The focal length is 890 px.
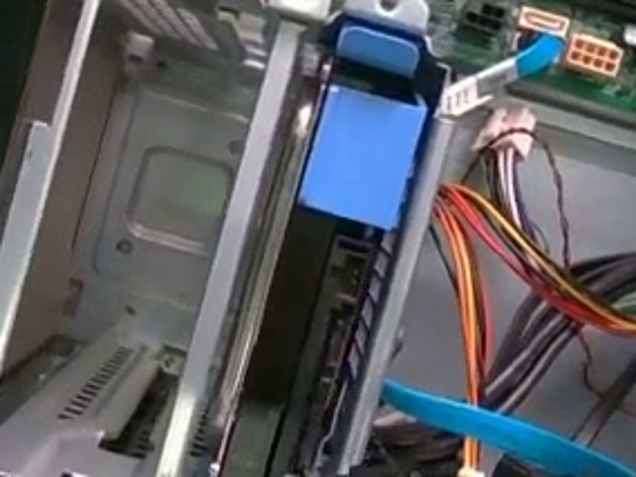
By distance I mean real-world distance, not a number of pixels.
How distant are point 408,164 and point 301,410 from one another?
2.29 inches

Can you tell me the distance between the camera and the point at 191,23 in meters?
0.26

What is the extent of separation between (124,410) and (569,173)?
0.624 ft

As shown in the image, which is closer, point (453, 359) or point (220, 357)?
point (220, 357)

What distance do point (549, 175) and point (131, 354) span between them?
0.17 metres

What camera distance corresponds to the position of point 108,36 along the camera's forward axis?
29.4cm

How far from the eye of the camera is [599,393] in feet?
1.15

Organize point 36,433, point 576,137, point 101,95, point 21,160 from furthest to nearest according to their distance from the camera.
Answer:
1. point 576,137
2. point 101,95
3. point 36,433
4. point 21,160

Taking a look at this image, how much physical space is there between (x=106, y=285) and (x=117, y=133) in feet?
0.19

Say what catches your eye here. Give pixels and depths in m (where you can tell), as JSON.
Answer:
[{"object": "metal drive cage", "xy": [144, 207], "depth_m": 0.341}, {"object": "disk", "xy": [370, 155], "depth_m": 0.186}, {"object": "blue flat cable", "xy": [522, 453]}]

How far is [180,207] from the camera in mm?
342

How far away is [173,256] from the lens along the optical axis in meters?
0.34

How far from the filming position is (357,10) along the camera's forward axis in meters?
0.18

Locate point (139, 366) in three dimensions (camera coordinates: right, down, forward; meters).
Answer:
(-0.061, 0.043, 0.305)

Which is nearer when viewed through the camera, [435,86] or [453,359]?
[435,86]

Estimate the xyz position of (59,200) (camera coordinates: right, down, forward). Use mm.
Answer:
(-84, -12, 285)

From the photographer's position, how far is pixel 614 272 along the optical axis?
11.55 inches

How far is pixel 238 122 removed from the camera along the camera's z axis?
33.9 cm
